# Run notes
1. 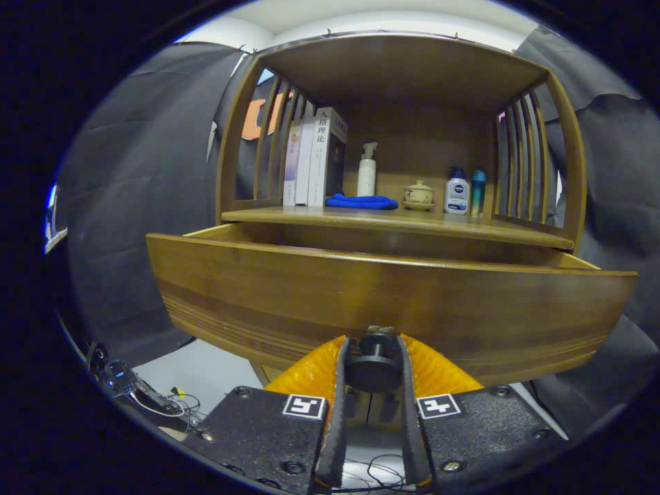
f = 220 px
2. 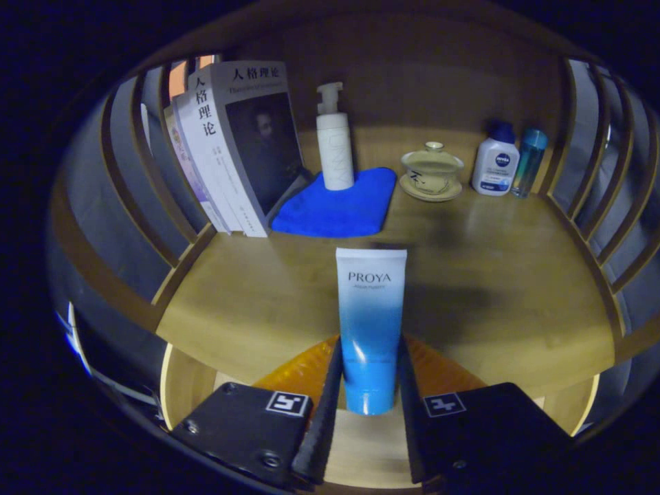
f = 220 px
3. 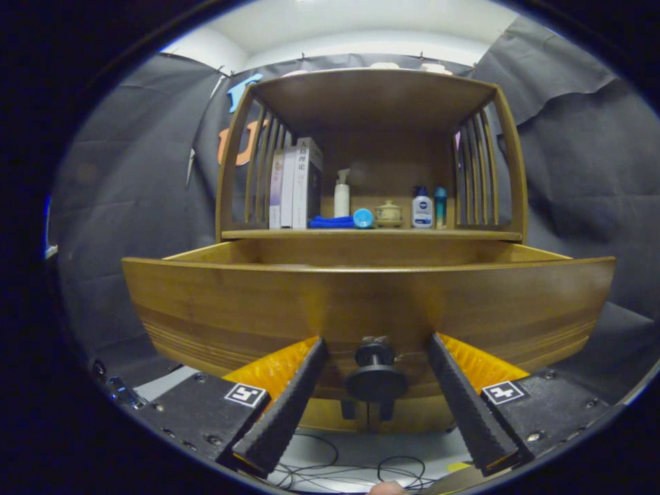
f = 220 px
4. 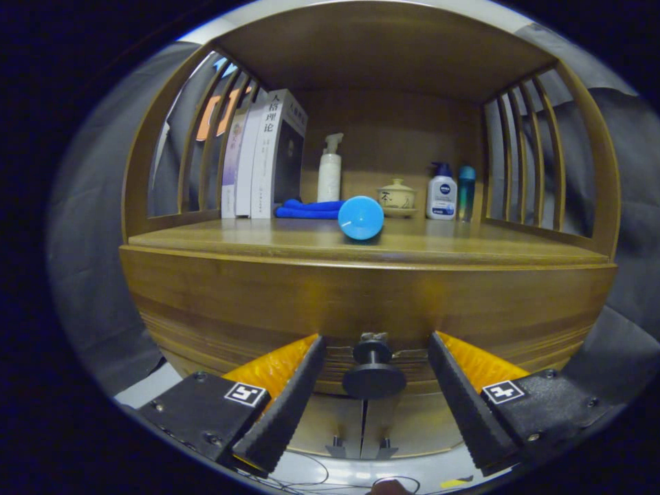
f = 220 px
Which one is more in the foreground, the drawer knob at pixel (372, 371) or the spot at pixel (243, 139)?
the drawer knob at pixel (372, 371)
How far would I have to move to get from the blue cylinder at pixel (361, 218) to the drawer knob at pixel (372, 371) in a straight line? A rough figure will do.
4 inches
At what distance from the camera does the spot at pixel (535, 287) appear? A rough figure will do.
4 inches
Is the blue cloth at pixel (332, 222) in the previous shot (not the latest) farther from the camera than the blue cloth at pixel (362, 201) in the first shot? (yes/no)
yes
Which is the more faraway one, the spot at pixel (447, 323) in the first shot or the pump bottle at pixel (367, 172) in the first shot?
the pump bottle at pixel (367, 172) in the first shot
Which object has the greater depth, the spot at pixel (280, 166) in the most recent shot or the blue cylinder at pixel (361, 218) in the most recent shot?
the spot at pixel (280, 166) in the most recent shot
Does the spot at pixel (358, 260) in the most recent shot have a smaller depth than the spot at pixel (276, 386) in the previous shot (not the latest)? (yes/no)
no
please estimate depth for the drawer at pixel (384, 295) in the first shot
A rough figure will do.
5 inches
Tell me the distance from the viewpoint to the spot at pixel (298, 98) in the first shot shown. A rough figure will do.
17 inches
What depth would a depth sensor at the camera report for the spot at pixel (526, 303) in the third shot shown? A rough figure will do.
4 inches
